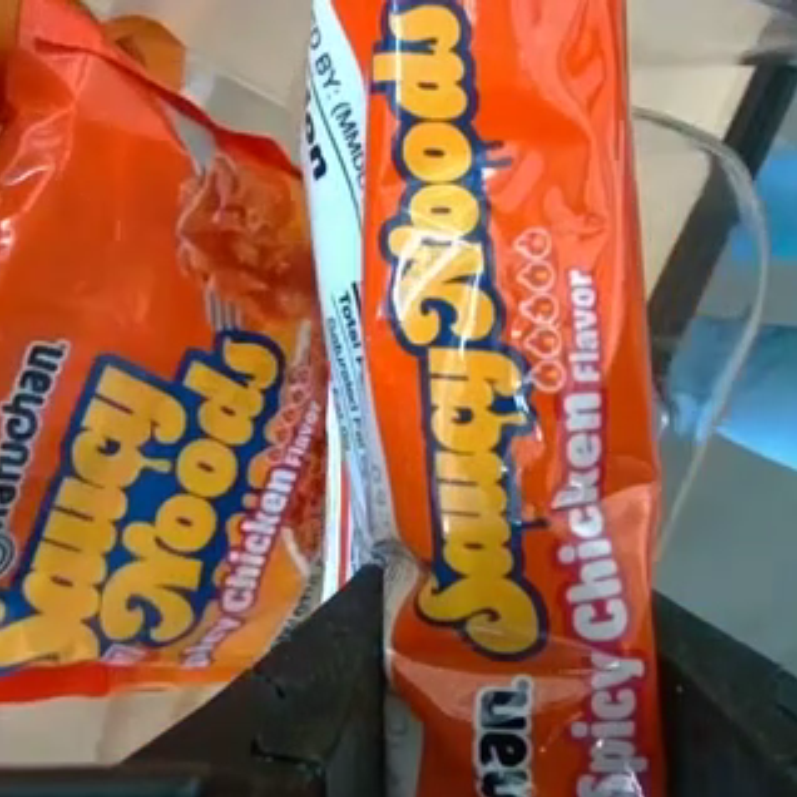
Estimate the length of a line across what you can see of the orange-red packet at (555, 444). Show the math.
Physical span ~ 2.7 cm
Endpoints: (380, 458), (653, 437)
Span in the image = sqrt((653 - 380)**2 + (458 - 437)**2) = 274 px
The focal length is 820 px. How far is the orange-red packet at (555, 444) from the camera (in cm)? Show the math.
Distance from the camera = focal length * physical span / span in the image = 820 * 2.7 / 274 = 8.1 cm
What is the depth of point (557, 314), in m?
0.079
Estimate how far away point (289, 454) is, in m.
0.194
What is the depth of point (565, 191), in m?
0.080
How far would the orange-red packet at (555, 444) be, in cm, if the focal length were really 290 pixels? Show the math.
Distance from the camera = focal length * physical span / span in the image = 290 * 2.7 / 274 = 2.9 cm
